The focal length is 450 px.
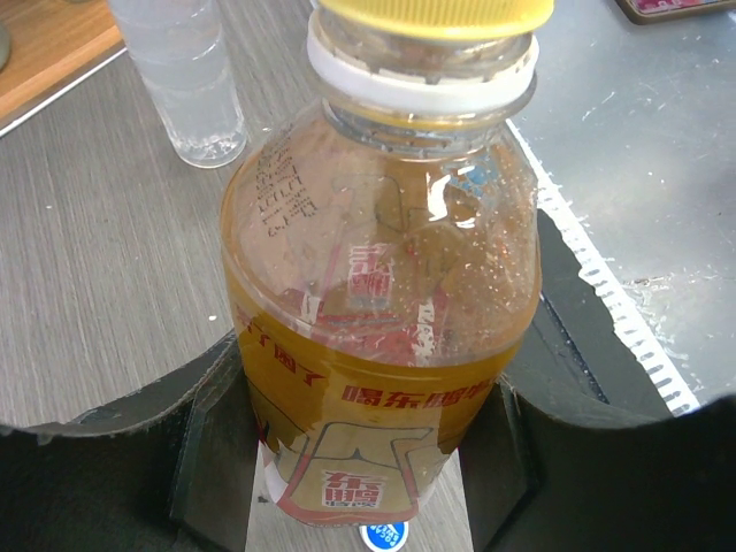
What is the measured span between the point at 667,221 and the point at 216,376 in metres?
0.436

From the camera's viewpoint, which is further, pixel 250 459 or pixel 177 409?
pixel 250 459

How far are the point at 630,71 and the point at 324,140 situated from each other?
1.732 ft

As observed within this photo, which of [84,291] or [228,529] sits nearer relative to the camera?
[228,529]

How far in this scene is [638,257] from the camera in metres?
0.387

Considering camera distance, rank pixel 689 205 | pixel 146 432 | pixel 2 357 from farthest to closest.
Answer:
pixel 689 205 > pixel 2 357 > pixel 146 432

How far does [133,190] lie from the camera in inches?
14.96

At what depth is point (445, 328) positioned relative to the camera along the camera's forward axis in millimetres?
74

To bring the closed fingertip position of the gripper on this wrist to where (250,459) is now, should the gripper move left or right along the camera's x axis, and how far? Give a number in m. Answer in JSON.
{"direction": "left", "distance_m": 0.027}

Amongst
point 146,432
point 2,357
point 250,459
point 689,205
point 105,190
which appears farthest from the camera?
point 689,205

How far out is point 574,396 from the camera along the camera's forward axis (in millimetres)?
87

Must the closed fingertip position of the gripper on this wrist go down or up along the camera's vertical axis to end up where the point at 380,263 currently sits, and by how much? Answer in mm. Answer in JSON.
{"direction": "up", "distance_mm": 21}

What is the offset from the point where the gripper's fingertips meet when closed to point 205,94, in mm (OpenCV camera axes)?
(-115, -151, 176)

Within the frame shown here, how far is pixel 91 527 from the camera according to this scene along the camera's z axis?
54 millimetres

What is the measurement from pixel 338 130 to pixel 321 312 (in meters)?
0.030

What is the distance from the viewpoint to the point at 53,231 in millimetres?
360

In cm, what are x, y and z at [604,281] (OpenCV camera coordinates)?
(19.6, 0.2, 37.5)

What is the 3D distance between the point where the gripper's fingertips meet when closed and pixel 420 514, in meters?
0.204

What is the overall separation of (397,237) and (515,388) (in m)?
0.041

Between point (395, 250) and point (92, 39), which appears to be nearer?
point (395, 250)

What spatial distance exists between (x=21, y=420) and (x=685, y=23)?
2.431 feet

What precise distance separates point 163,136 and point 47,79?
121mm

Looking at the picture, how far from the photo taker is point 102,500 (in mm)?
56

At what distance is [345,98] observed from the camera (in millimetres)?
65

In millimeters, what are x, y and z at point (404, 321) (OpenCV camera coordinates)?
(6, 7, 73)

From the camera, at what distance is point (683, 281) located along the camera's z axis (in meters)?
0.380

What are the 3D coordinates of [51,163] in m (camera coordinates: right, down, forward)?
(-0.274, -0.099, 0.385)
